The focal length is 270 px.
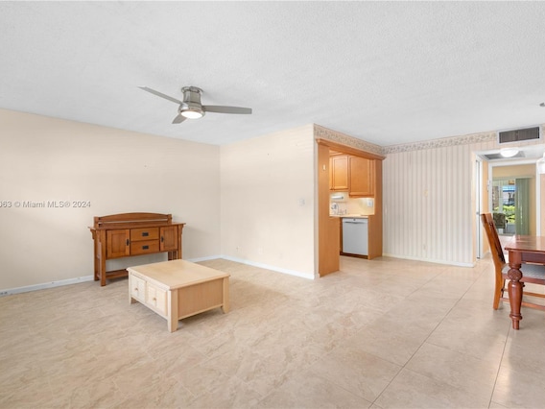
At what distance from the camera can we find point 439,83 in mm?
2772

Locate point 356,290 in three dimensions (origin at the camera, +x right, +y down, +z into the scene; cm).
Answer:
(115, 117, 372)

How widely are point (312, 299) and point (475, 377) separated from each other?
1.79 metres

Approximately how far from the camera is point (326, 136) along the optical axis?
4.49m

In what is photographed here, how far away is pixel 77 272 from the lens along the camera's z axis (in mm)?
4234

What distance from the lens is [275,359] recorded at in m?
2.12

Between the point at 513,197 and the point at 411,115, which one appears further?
the point at 513,197

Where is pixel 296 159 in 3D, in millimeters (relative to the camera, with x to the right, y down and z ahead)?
(406, -733, 4505)

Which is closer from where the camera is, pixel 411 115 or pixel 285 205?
pixel 411 115

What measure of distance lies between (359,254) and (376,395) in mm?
4236

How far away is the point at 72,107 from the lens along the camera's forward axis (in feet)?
11.7

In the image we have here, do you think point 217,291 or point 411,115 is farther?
point 411,115

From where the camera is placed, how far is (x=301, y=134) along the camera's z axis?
14.4 feet

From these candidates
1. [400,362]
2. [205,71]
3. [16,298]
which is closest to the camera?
[400,362]

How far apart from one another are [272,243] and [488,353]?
329cm

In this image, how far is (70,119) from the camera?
412 cm

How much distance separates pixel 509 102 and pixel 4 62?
17.3 feet

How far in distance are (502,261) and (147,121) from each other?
5.08m

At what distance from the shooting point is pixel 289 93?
3.08 m

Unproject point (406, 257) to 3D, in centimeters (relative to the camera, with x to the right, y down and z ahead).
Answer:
(279, 111, 568)

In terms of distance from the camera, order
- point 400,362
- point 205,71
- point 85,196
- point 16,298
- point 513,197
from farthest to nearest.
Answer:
1. point 513,197
2. point 85,196
3. point 16,298
4. point 205,71
5. point 400,362

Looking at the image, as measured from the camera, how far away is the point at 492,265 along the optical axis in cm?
505

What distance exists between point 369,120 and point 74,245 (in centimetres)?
486
